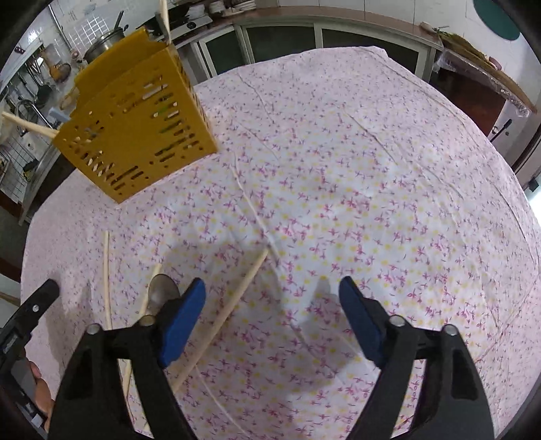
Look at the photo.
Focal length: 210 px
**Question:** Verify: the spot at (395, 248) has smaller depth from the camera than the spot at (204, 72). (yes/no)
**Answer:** Yes.

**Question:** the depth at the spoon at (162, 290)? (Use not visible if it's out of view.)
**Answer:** Approximately 149 mm.

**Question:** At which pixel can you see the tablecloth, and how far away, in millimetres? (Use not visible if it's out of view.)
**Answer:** (372, 169), 169 mm

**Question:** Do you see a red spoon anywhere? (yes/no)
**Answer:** No.

